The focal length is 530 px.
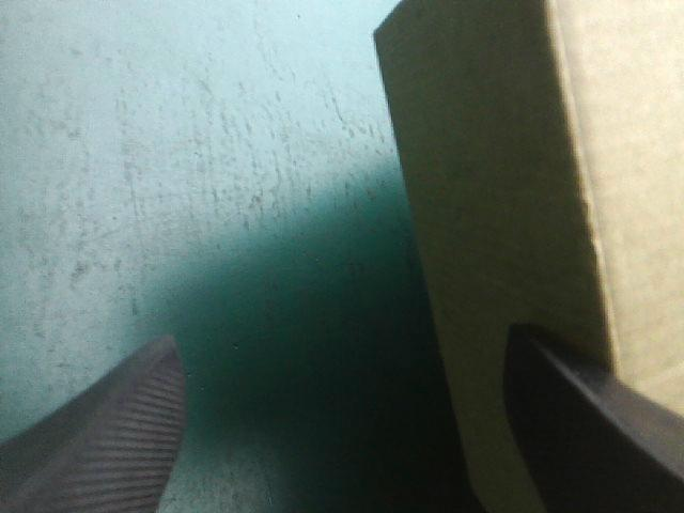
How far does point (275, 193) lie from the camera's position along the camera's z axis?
0.34 meters

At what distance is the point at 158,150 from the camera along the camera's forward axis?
30.8cm

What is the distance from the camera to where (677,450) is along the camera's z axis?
0.229ft

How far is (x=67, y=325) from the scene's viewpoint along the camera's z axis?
260 millimetres

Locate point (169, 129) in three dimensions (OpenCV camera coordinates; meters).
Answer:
(-0.100, -0.060, 0.315)

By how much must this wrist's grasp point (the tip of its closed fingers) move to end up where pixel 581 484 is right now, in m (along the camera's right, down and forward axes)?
(0.038, 0.010, -0.033)

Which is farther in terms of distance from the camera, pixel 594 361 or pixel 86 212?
pixel 86 212

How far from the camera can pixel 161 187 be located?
0.30 meters

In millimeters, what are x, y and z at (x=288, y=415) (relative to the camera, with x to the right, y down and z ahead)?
(-28, 105, 301)

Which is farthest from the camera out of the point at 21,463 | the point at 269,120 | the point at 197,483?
the point at 269,120

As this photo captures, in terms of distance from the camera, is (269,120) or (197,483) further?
(269,120)

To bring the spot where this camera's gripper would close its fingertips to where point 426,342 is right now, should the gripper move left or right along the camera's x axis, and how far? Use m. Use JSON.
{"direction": "right", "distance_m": 0.059}

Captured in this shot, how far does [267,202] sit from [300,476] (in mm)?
161

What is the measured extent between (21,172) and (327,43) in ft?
0.75

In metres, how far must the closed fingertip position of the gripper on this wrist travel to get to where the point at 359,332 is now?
0.22

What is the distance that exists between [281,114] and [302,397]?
184 mm

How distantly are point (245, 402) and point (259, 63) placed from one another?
221 millimetres

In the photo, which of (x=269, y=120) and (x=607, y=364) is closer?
(x=607, y=364)

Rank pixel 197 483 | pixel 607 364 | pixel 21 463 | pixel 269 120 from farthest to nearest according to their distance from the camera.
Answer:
pixel 269 120 → pixel 197 483 → pixel 607 364 → pixel 21 463

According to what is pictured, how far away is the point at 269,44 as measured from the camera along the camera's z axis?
14.68 inches

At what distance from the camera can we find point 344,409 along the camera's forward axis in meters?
0.32

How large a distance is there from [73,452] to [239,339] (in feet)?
0.75

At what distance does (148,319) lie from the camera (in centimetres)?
27.9

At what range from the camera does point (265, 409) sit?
29.6 cm

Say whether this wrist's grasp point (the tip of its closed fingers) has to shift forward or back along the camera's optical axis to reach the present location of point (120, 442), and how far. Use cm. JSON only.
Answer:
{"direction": "back", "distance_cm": 3.1}

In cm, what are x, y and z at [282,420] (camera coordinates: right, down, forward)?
(-3.1, 10.7, 29.9)

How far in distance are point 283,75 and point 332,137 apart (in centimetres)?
5.5
